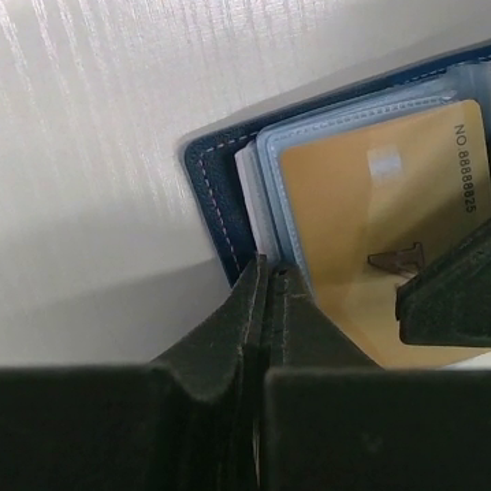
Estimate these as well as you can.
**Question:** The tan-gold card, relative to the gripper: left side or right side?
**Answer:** Measured against the claw, the tan-gold card lies right.

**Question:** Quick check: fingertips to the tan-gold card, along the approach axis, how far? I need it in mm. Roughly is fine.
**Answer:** Only counting the approach direction, the tan-gold card is forward of the fingertip plane by 11 mm.

